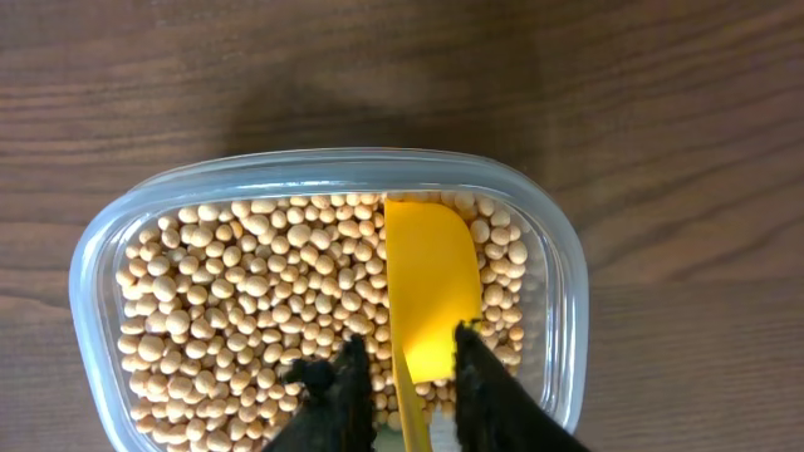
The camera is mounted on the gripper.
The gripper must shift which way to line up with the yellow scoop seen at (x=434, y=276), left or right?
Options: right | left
right
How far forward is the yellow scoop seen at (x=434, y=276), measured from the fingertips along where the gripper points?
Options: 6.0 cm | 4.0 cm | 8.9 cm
4.0 cm
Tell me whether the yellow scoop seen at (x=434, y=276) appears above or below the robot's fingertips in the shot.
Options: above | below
above
